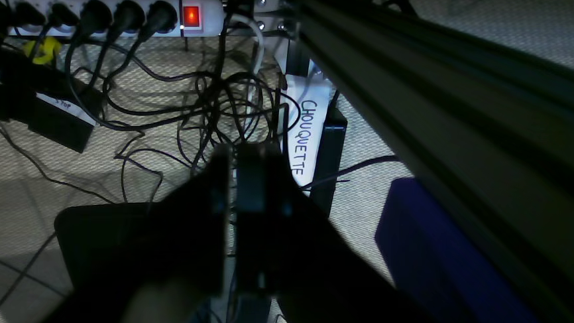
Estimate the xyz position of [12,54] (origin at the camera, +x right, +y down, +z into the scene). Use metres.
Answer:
(-0.399, -0.156, 0.492)

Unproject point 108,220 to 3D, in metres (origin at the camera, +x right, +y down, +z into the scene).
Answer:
(-0.334, 0.110, 0.632)

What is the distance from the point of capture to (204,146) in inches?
24.02

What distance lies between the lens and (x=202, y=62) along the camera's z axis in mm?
570

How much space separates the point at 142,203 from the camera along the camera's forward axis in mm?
639

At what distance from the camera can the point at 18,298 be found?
69.1 cm

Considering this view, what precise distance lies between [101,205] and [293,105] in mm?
391

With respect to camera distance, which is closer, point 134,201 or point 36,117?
point 36,117

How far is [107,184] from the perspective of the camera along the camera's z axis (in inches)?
24.37

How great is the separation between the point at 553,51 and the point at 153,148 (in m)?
0.69

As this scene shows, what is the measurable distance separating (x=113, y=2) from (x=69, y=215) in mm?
382

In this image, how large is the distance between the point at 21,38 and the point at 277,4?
369 millimetres

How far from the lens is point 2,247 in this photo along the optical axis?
63.9 cm

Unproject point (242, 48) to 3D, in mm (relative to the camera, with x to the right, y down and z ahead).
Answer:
(-70, -173, 563)

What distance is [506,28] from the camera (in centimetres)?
63.1

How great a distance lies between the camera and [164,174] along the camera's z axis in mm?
630

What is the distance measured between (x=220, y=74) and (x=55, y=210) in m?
0.40

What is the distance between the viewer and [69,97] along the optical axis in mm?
533

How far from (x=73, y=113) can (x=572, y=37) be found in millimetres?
815
